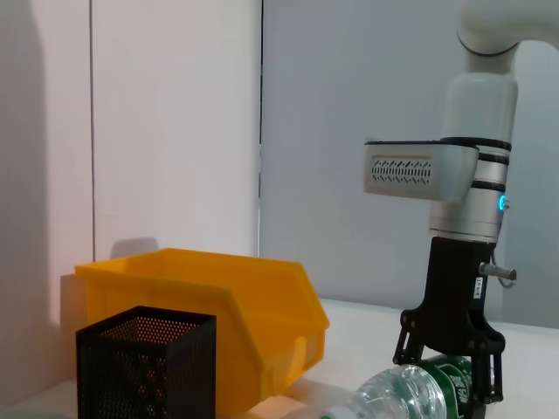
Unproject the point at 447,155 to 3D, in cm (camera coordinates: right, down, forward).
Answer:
(13.1, -4.2, 40.3)

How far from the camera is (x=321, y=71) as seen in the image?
879 mm

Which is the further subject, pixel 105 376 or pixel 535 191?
pixel 535 191

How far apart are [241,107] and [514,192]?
433 mm

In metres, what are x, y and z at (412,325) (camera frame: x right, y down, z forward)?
(0.119, 0.097, 0.456)

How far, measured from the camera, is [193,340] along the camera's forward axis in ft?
1.195

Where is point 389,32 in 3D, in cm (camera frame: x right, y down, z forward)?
(18.0, -27.9, 83.5)

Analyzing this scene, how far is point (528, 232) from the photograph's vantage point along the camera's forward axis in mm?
781

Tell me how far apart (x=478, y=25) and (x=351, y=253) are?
0.509 m

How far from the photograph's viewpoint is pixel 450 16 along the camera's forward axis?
31.52 inches

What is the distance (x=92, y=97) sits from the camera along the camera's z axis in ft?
1.823

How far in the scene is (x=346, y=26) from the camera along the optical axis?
860 millimetres

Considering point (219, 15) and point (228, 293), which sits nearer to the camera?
point (228, 293)

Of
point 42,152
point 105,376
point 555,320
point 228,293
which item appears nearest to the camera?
point 105,376

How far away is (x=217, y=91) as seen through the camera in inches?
30.91

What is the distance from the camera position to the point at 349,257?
0.878 m

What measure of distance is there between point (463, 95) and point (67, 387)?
45.6 centimetres

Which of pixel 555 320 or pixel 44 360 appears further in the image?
pixel 555 320

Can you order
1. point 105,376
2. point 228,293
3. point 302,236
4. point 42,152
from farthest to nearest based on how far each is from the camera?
point 302,236, point 42,152, point 228,293, point 105,376

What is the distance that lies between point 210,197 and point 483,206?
442 mm

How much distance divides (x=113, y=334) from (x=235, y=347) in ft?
0.342

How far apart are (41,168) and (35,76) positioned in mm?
84

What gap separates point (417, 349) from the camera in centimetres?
45.5
